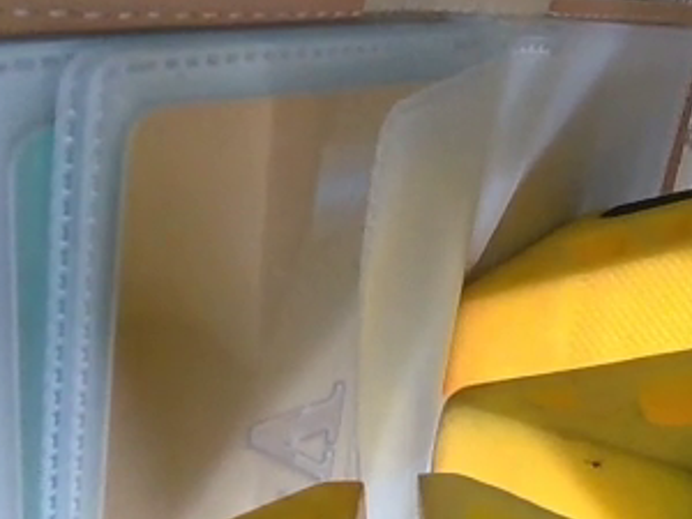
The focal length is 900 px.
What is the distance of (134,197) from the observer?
0.286 ft

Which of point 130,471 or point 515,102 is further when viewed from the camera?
point 515,102

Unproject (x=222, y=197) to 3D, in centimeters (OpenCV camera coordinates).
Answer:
(-1.3, -0.7, 9.6)

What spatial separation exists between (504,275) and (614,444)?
0.173 feet

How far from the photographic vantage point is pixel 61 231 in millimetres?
82

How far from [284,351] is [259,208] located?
2.2 centimetres

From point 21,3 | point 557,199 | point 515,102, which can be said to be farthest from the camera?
point 557,199

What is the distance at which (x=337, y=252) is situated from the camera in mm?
115

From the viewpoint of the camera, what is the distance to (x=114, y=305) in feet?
0.296

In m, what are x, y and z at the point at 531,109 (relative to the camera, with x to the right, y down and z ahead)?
(0.029, -0.023, 0.137)

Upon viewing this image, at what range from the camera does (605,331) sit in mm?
135

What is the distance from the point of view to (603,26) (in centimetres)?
14.6

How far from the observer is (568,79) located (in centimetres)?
14.3

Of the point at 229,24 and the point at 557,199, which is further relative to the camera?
the point at 557,199

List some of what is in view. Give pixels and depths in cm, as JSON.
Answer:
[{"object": "tan card", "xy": [211, 307], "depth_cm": 10.1}]

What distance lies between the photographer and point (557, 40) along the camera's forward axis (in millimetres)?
136

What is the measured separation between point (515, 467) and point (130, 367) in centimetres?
4.3

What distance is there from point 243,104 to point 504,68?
1.94 inches
